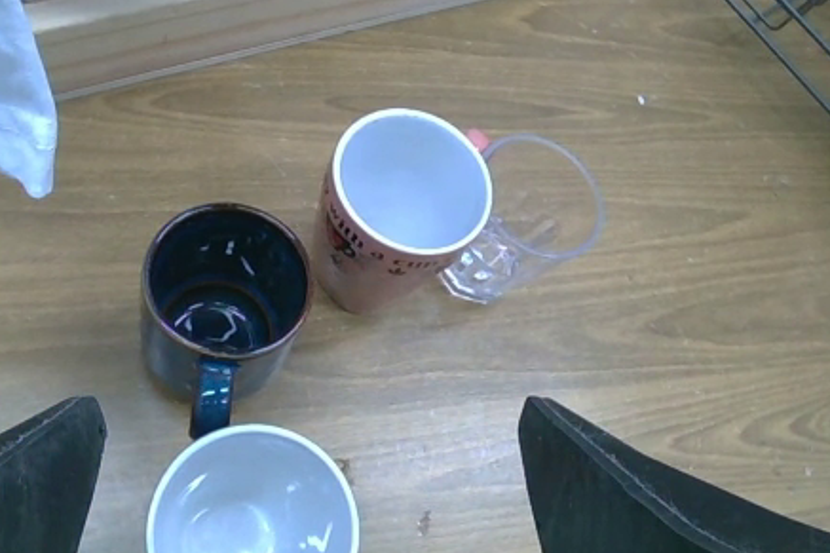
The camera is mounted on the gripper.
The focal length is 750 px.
Which way is the dark mug seen at x=225, y=268 from the gripper, left or right? -> Left.
need to line the fingers up with the pink-printed mug seen at x=405, y=200, which way, left or right? -> Right.
remaining fingertip advance to the pink-printed mug seen at x=405, y=200? No need to be exact. -> ~19 cm.
How far forward, along the gripper's axis, is the dark mug seen at x=225, y=268 from the tips of the jaws? No need to be exact. -> ~15 cm.
